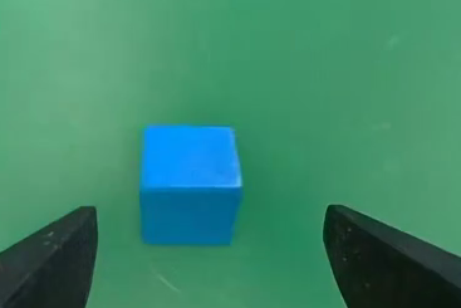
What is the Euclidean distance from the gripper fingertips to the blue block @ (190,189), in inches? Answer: 0.6 inches.
